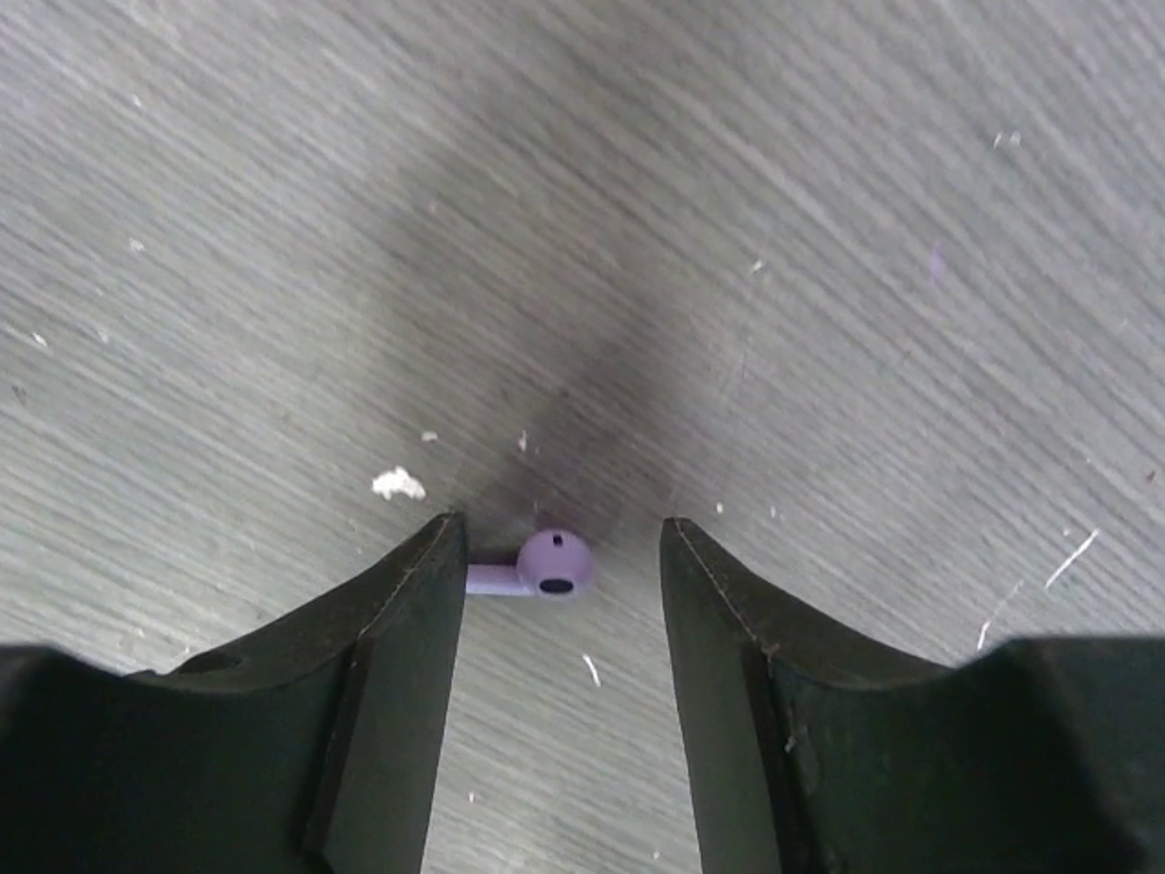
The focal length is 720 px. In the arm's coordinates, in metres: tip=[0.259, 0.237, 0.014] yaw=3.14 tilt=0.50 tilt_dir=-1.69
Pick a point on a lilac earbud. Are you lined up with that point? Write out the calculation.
Lilac earbud: pixel (556, 565)
Going straight down, the gripper lands at: (561, 524)
Gap right in the image: about -0.001 m
Gap up in the image: about -0.007 m
Image right, in the arm's axes = (cos(yaw), sin(yaw)) = (cos(3.14), sin(3.14)) = (-1.000, 0.002)
Image up, in the arm's axes = (-sin(yaw), cos(yaw)) = (-0.002, -1.000)
Move = gap right * image right + gap up * image up = -0.001 * (-1.000, 0.002) + (-0.007) * (-0.002, -1.000) = (0.001, 0.007) m
Goal = tip + move = (0.259, 0.237) + (0.001, 0.007) = (0.260, 0.244) m
Length of the move = sqrt(0.001^2 + 0.007^2) = 0.007 m
Lined up (within 0.02 m)? 0.007 < 0.02, so yes
